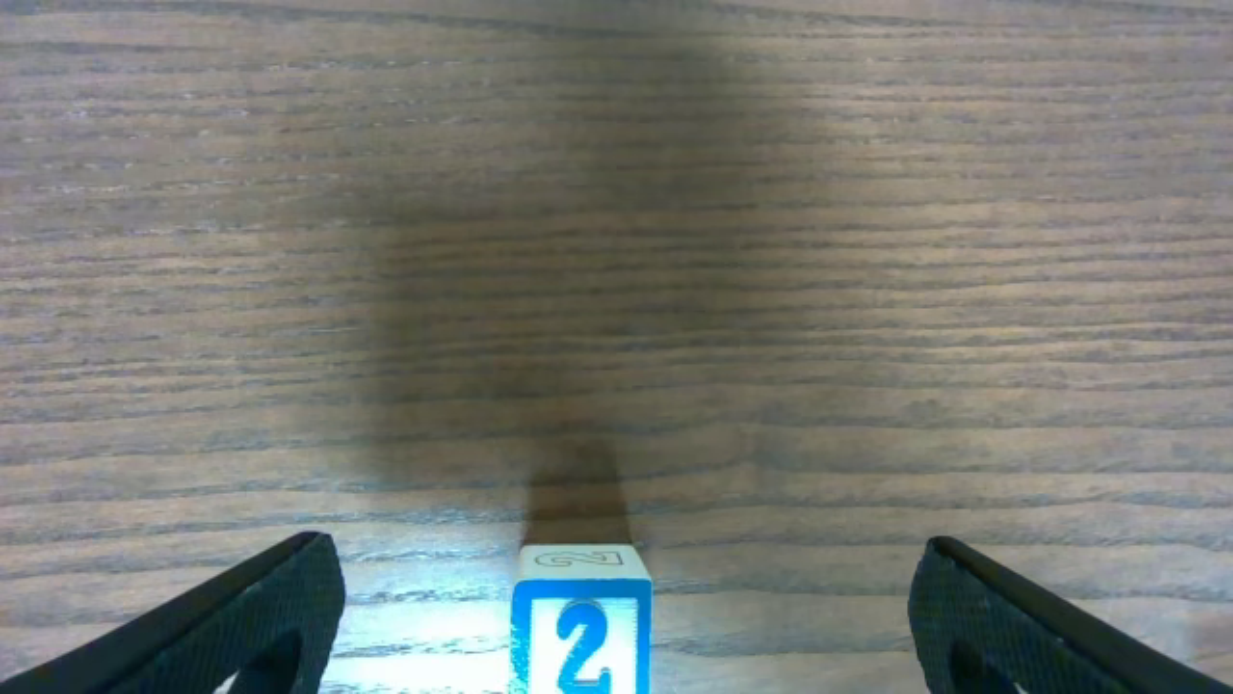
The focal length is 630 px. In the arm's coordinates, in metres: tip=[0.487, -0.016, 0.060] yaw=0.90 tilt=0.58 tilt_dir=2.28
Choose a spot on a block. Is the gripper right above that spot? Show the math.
Block: pixel (580, 615)
Spot straight below the gripper: (584, 506)
Error right in the image ≈ -0.002 m
Error up in the image ≈ -0.018 m
Image right, in the arm's axes = (cos(yaw), sin(yaw)) = (cos(0.90), sin(0.90)) = (0.622, 0.783)
Image up, in the arm's axes = (-sin(yaw), cos(yaw)) = (-0.783, 0.622)
Move = error right × image right + error up × image up = -0.002 × (0.622, 0.783) + (-0.018) × (-0.783, 0.622) = (0.013, -0.013) m
Target = tip + move = (0.487, -0.016) + (0.013, -0.013) = (0.500, -0.029) m
Distance to move = √(0.013² + (-0.013)²) = 0.018 m
Lined up (within 0.02 m)? 0.018 < 0.02, so yes
